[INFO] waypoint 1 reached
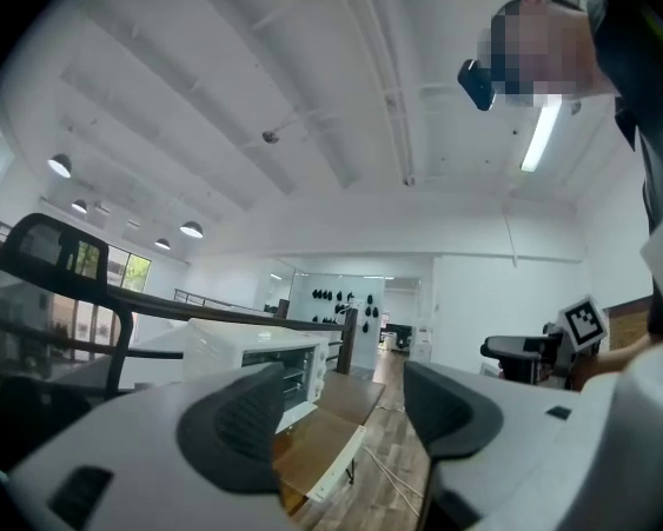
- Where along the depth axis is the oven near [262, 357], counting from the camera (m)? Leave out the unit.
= 0.63
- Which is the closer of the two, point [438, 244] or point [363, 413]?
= point [363, 413]
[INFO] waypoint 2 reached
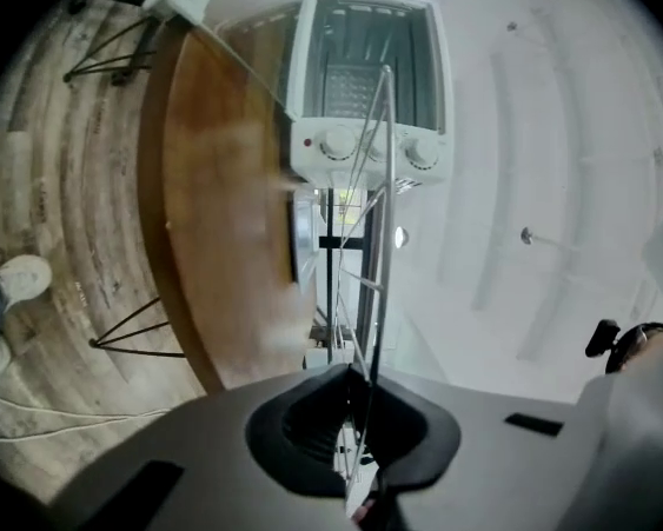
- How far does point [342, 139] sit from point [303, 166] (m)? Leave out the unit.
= 0.07
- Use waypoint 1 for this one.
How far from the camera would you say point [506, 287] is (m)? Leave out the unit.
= 1.68
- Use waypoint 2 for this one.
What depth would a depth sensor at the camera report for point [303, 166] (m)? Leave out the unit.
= 0.25
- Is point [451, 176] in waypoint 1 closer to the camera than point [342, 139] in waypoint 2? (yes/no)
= no
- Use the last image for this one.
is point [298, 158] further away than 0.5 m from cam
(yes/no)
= no
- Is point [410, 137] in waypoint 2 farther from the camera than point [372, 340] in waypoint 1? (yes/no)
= no
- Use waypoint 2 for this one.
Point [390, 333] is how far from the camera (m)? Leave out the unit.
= 3.95
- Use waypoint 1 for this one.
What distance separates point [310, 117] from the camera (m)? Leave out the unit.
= 2.14
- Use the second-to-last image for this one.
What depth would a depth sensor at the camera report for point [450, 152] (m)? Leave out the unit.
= 1.99
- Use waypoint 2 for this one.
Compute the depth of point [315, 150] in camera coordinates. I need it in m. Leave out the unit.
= 0.24
